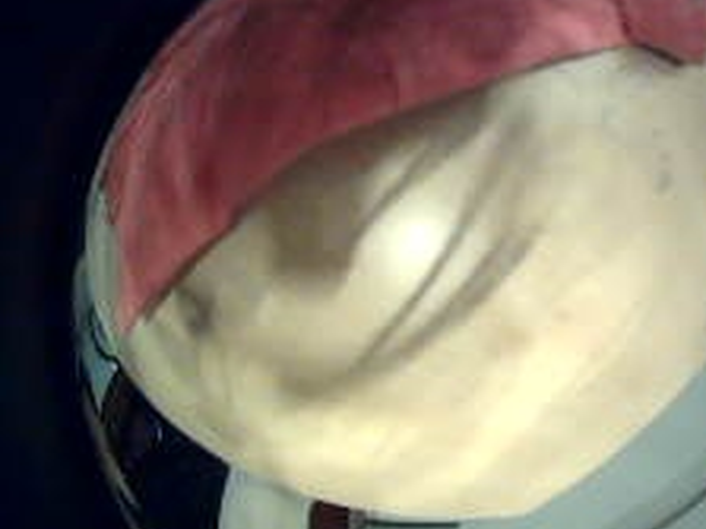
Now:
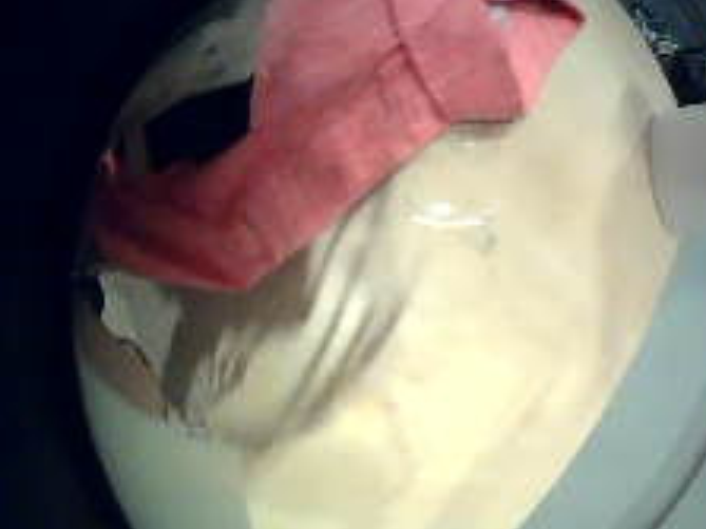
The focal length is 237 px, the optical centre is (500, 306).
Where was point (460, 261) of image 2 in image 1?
[632, 188]
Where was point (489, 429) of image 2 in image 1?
[593, 384]
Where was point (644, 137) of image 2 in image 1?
out of view
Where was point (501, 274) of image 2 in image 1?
[661, 215]
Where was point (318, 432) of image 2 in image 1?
[423, 359]
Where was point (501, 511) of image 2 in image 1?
[558, 471]
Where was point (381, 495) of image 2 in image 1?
[463, 438]
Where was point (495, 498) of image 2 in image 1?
[560, 457]
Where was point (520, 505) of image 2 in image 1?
[575, 468]
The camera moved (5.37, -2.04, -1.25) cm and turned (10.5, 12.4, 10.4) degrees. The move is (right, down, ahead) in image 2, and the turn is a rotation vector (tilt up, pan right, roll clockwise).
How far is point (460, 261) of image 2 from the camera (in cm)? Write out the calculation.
In image 1: (632, 188)
Lens distortion: too large to triangulate
Depth ≈ 13.1 cm
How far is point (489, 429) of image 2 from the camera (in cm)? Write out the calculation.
In image 1: (593, 384)
Lens distortion: too large to triangulate
Depth ≈ 17.6 cm
